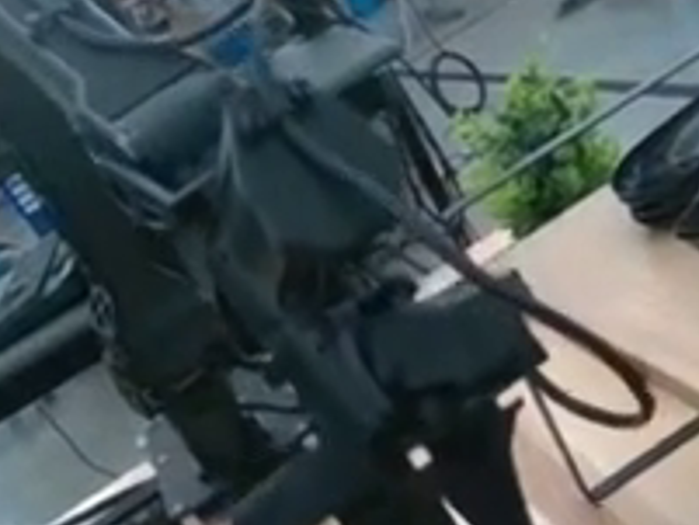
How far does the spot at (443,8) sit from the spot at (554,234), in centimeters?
My estimate is 351.8 centimetres.

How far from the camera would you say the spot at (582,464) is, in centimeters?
It's 62.9 centimetres away.

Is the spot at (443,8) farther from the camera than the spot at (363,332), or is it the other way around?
My answer is the spot at (443,8).

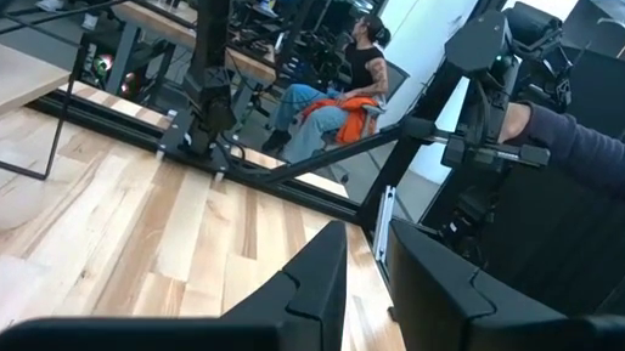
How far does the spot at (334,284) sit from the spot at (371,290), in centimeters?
My estimate is 58.5 centimetres.

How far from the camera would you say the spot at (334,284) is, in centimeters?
It's 7.1 centimetres away.

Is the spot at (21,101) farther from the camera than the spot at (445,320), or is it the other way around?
My answer is the spot at (21,101).

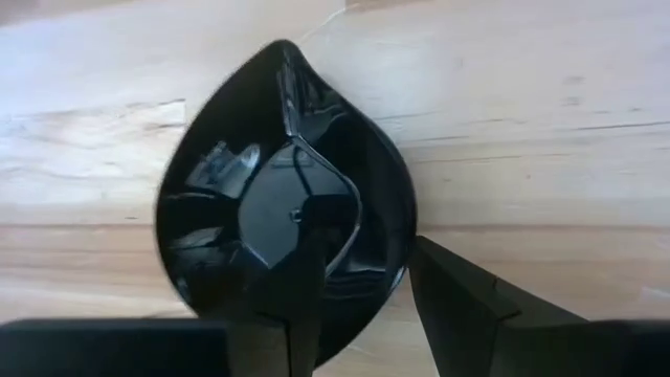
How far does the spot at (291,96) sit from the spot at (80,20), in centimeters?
My estimate is 15.0 centimetres.

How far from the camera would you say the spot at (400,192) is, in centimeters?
It's 10.4 centimetres away.

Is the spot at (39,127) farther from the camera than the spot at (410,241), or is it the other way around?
My answer is the spot at (39,127).

